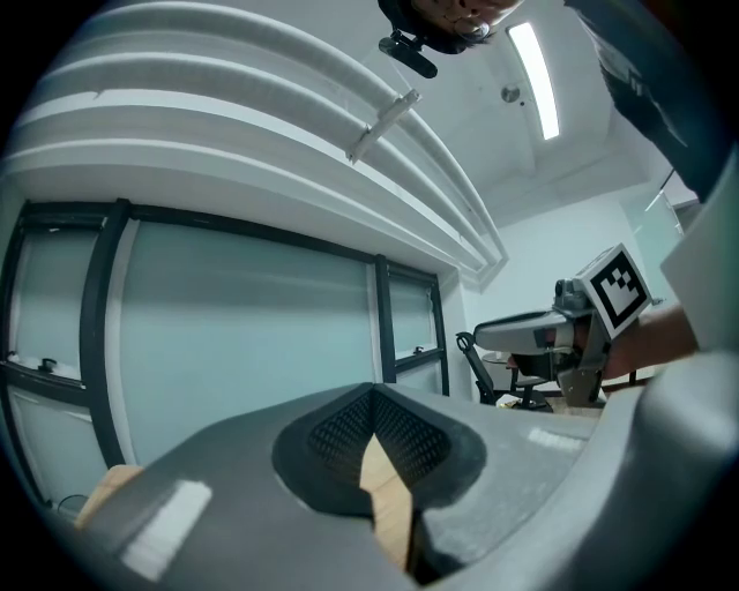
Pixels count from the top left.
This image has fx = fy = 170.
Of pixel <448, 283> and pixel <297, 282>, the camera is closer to pixel <297, 282>.
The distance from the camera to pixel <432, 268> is one thousand seven hundred one millimetres.
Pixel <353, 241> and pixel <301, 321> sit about five hundred eighty-seven millimetres from each other.
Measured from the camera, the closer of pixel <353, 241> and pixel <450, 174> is pixel <450, 174>.
